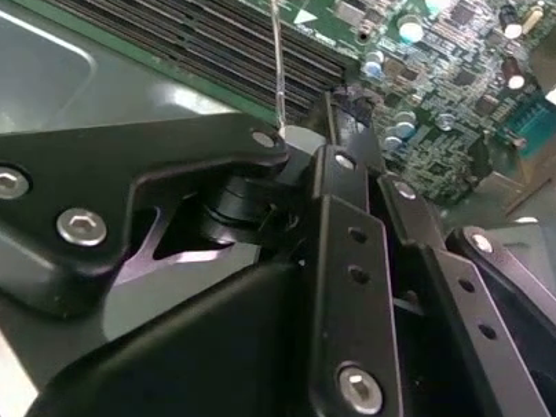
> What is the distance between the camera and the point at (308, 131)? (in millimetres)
139
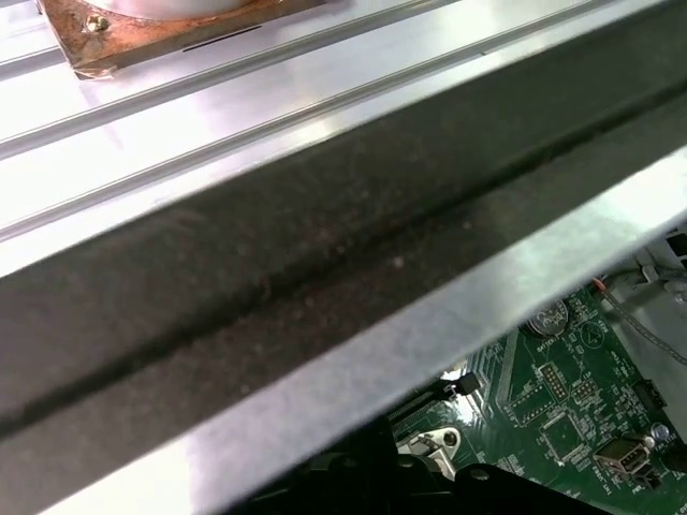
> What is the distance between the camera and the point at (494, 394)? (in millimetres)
180
